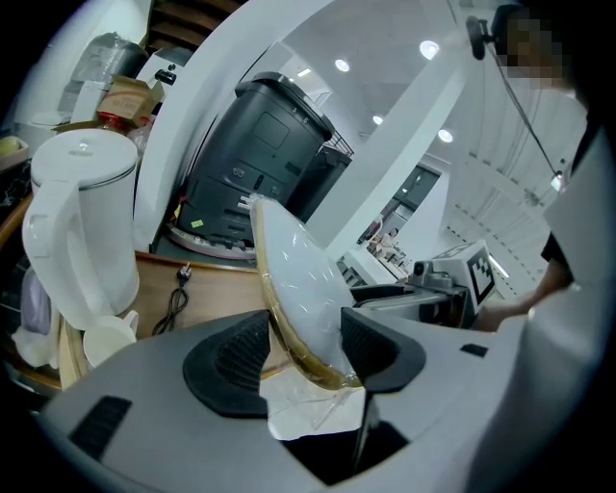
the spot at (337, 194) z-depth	0.79 m
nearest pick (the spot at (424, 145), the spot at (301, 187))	the spot at (424, 145)
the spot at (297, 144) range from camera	0.68 m
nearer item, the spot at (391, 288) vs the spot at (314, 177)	the spot at (391, 288)
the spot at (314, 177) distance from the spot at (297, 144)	0.44 m
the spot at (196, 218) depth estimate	0.65 m
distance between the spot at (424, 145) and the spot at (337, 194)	0.61 m
